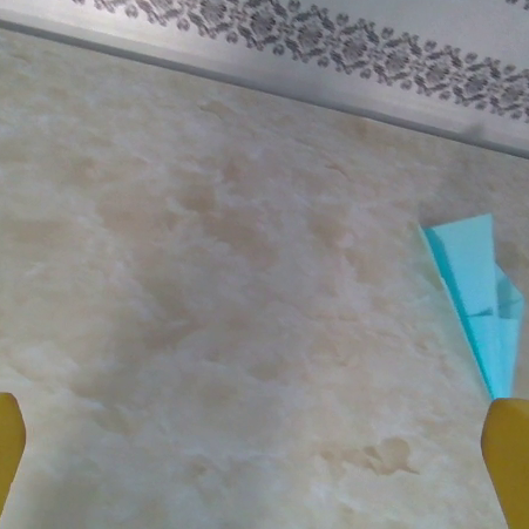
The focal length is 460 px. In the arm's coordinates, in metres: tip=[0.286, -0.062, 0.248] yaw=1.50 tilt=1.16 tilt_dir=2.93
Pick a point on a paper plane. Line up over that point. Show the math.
Paper plane: pixel (480, 283)
Where the gripper would land: below the image
Gap right in the image ≈ 0.284 m
Gap up in the image ≈ 0.219 m
Image right, in the arm's axes = (cos(yaw), sin(yaw)) = (cos(1.50), sin(1.50)) = (0.071, 0.997)
Image up, in the arm's axes = (-sin(yaw), cos(yaw)) = (-0.997, 0.071)
Move = gap right × image right + gap up × image up = 0.284 × (0.071, 0.997) + 0.219 × (-0.997, 0.071) = (-0.198, 0.299) m
Goal = tip + move = (0.286, -0.062) + (-0.198, 0.299) = (0.088, 0.237) m
Distance to move = √((-0.198)² + 0.299²) = 0.359 m
Lined up before moving (within 0.02 m)? 0.359 ≥ 0.02, so no
